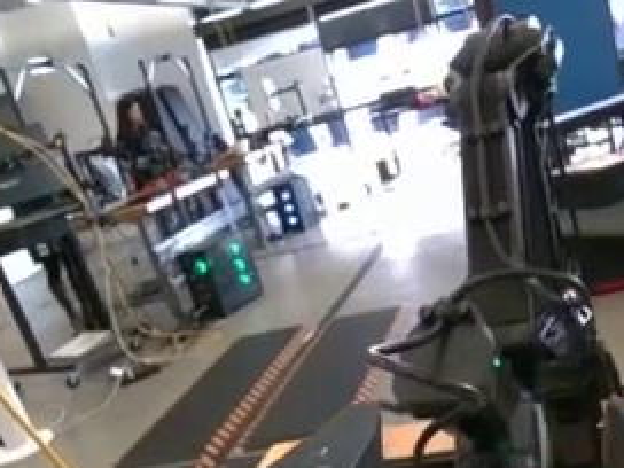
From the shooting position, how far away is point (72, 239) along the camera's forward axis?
4271mm

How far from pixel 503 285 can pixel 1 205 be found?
4.00 meters

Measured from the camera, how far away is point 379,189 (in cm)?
548.9

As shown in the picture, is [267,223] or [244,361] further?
[267,223]

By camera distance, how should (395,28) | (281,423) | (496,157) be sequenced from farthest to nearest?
(395,28) → (281,423) → (496,157)

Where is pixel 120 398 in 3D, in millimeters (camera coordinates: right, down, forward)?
(-902, 794, 3695)

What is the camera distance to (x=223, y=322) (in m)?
4.52

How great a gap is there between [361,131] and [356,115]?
11.6cm

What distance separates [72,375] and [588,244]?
3642 millimetres

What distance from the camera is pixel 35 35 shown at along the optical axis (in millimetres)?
5524

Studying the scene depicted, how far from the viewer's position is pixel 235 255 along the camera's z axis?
4.85 m

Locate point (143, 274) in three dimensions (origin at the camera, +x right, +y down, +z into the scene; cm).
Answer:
(-98.0, 25.2, 464.9)

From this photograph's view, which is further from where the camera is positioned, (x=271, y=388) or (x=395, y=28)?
(x=395, y=28)

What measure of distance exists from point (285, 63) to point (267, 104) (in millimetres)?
313

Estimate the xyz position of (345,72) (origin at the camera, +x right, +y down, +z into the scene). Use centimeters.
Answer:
(25.8, -113.3, 542.7)

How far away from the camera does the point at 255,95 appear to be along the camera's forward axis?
5.46 metres

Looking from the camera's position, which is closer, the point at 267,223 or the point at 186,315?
the point at 186,315

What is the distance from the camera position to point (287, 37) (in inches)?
219.93

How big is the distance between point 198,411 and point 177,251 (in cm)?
161.5

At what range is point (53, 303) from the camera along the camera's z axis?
4624 mm

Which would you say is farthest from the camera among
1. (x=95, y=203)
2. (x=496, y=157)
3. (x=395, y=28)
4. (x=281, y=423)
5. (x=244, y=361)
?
(x=395, y=28)

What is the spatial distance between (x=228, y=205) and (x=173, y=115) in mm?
676

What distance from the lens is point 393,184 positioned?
17.954 feet
